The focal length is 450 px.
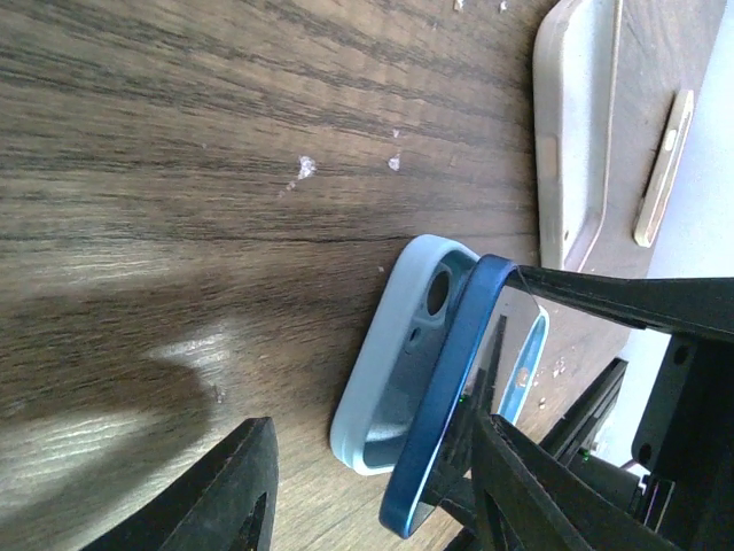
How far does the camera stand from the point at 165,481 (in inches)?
3.64

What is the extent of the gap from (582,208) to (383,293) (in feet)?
0.636

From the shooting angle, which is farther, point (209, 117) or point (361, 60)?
point (361, 60)

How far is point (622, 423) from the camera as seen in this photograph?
722 millimetres

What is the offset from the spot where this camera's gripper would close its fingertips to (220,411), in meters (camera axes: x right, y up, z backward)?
(-0.034, 0.005, -0.004)

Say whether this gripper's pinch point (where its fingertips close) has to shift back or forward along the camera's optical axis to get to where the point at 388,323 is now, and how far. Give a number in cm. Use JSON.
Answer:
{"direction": "forward", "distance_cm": 3.5}

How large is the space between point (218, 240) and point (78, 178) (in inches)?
1.04

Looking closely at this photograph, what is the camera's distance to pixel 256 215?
0.093 m

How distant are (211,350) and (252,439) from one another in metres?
0.022

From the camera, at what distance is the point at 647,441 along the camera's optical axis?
0.165 meters

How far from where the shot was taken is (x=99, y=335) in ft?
0.245

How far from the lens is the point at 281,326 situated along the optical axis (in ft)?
0.350

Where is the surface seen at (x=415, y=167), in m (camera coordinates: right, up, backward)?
(0.013, 0.033, -0.133)

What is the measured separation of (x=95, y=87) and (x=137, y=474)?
0.070 m

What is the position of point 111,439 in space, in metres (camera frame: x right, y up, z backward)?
(-0.047, -0.029, -0.081)

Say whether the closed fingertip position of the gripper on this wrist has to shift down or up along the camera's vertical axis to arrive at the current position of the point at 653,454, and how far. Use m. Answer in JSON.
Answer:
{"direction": "down", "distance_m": 0.027}

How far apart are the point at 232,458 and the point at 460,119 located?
120mm

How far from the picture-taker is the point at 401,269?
0.436 ft

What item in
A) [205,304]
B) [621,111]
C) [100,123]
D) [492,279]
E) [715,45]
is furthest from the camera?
[715,45]

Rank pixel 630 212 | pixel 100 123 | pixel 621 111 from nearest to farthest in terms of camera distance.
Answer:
pixel 100 123 < pixel 621 111 < pixel 630 212

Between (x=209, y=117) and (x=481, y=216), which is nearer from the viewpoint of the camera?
(x=209, y=117)

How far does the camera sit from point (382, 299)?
133mm

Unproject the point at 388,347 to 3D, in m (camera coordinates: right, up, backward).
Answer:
(0.005, -0.019, -0.128)

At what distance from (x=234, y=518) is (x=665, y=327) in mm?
136

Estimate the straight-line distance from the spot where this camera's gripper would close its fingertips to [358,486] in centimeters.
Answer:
7.1

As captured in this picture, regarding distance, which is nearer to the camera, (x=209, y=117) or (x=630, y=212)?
(x=209, y=117)

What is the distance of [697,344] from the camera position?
0.514ft
